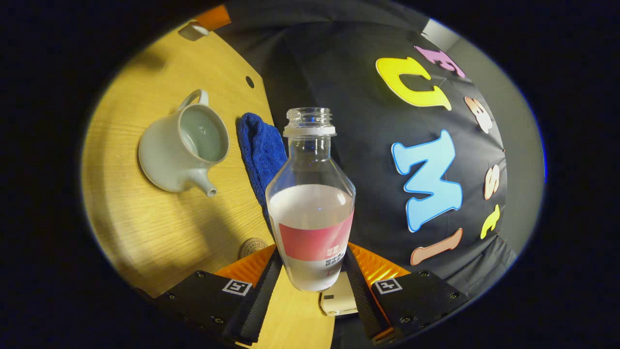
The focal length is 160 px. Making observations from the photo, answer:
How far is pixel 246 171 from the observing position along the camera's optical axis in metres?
0.29

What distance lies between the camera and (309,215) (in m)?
0.07

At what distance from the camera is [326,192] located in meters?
0.08

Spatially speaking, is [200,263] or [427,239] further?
[427,239]

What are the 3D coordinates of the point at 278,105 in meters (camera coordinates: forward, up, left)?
(0.505, 0.306, 0.121)

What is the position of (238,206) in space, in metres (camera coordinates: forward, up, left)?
(0.235, -0.051, 0.122)

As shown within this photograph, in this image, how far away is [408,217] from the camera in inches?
17.87

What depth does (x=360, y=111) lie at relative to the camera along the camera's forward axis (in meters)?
0.46

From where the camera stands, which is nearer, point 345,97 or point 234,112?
point 234,112

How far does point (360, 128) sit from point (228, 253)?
50.4cm

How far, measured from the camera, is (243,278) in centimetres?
7.2

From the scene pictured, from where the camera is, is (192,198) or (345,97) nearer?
(192,198)

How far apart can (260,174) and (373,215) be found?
15.12 inches

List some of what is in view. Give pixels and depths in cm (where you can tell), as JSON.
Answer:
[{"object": "coaster", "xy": [252, 247], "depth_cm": 20.6}, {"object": "water bottle", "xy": [312, 203]}, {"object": "towel", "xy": [259, 150], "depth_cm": 30.5}, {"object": "teapot", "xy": [179, 150]}]

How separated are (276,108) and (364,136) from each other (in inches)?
13.14

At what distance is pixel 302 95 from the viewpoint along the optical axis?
1.597 ft

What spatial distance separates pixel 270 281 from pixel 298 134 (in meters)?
0.11

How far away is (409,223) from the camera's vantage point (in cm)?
45.4
